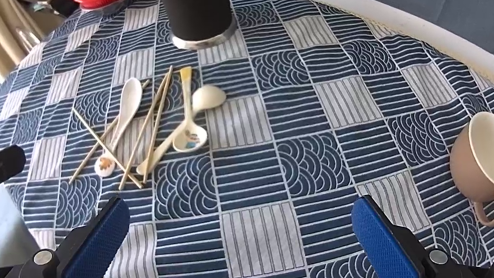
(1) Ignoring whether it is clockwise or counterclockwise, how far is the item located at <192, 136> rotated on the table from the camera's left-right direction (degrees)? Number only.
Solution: 86
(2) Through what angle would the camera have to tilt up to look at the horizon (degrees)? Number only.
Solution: 59
